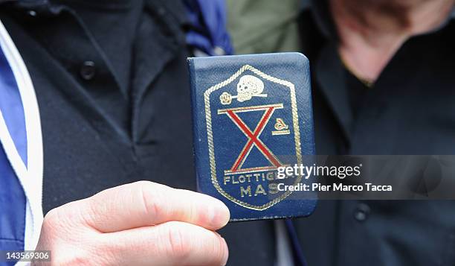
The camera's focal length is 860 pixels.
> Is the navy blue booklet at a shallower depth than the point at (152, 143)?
Yes.
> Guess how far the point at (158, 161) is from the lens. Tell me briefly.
25.9 inches from the camera.
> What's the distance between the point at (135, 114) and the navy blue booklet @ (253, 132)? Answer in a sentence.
My estimate is 5.5 inches.
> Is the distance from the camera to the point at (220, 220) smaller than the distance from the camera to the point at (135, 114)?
Yes.
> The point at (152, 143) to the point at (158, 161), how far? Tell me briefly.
Approximately 0.6 inches.
